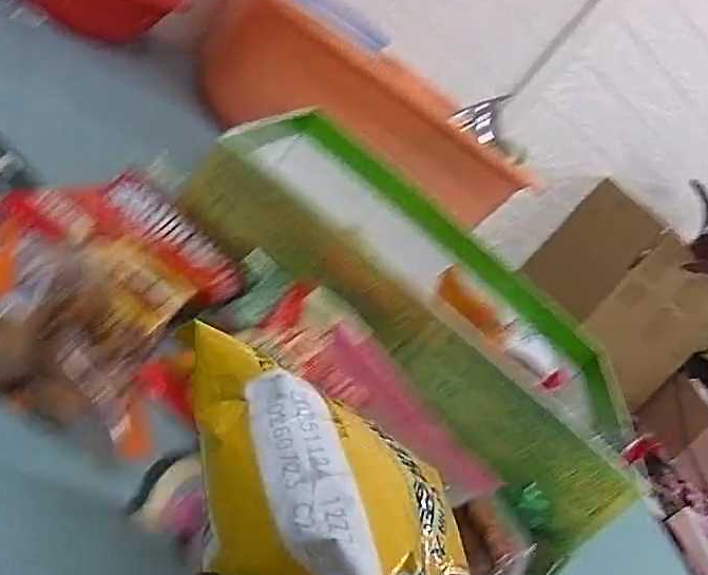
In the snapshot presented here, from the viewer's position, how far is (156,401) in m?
0.28

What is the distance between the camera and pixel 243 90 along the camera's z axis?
1.971 feet

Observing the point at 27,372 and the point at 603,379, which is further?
the point at 603,379

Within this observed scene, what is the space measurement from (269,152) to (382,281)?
17.2cm

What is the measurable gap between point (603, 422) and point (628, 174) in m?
0.67

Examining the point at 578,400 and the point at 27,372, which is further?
the point at 578,400

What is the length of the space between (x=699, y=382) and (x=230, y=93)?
835 millimetres

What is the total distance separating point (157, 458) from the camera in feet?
0.85

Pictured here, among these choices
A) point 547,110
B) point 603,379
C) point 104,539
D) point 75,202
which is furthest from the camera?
point 547,110

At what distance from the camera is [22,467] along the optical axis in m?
0.21

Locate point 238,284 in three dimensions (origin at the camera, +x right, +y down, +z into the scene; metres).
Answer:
(-0.052, -0.002, 0.354)

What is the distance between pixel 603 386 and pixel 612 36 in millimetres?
570

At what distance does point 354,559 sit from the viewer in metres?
0.13

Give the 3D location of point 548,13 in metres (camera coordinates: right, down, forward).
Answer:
(0.225, -0.327, 0.867)

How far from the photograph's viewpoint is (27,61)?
1.549 feet

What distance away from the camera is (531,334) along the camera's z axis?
1.829ft

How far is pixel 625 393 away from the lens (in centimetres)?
108.6

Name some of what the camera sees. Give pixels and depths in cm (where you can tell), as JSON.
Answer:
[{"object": "orange tub", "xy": [342, 81], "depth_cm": 57.7}, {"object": "yellow snack bag", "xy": [310, 500]}, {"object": "green box", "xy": [416, 301], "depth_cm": 35.9}]
